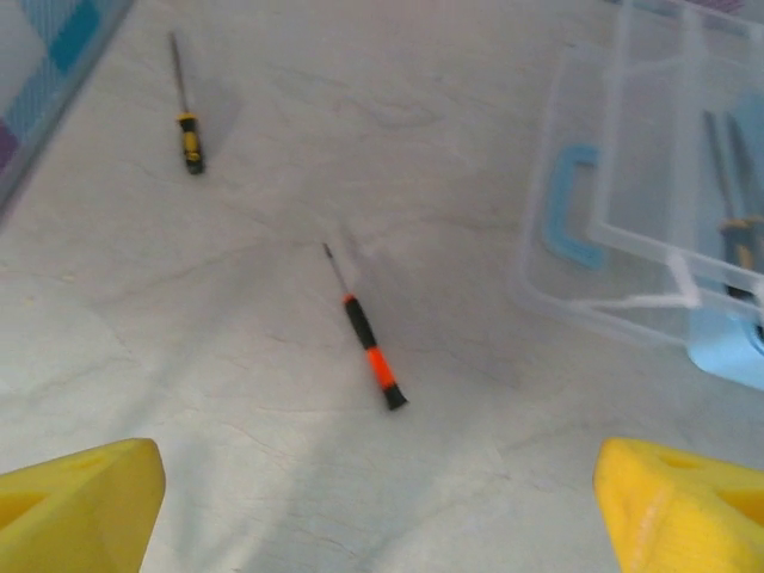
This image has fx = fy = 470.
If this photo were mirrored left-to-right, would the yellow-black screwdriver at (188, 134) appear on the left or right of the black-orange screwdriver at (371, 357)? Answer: right
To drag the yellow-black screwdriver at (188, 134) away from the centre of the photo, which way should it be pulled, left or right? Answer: left
